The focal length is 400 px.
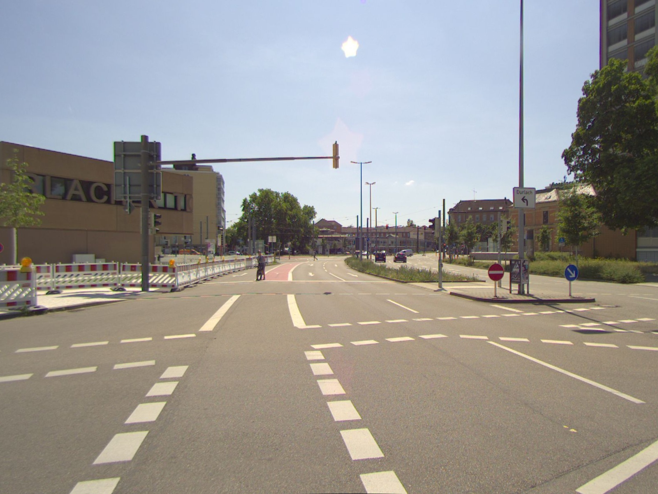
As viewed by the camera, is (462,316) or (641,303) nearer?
(462,316)

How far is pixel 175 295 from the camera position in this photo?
45.2 ft

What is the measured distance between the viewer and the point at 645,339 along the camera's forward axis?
6984mm

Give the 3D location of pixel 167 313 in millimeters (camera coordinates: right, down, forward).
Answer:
(-3732, 1494, 9655)

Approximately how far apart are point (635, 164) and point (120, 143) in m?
30.7

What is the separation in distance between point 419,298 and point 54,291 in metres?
12.9

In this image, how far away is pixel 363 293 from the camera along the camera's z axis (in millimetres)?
14269

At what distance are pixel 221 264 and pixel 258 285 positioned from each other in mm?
14407

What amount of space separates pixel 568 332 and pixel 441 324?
2.41 metres

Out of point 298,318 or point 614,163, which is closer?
point 298,318

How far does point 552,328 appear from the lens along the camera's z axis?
7995mm

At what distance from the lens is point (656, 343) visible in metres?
6.73

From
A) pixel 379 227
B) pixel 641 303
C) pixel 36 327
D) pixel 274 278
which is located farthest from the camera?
pixel 379 227

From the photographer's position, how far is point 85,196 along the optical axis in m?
28.3

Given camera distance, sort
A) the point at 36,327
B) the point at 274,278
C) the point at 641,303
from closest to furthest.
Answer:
the point at 36,327 → the point at 641,303 → the point at 274,278

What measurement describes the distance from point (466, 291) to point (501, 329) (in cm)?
675

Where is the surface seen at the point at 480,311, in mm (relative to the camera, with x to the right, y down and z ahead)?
(3962, 1613, 10298)

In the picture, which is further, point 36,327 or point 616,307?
point 616,307

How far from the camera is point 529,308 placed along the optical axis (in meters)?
11.1

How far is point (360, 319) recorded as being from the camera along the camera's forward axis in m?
8.88

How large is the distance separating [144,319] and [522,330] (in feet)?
25.4

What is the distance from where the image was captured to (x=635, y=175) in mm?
26673

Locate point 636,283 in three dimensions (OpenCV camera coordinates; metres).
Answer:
(16.44, 1.90, 20.59)
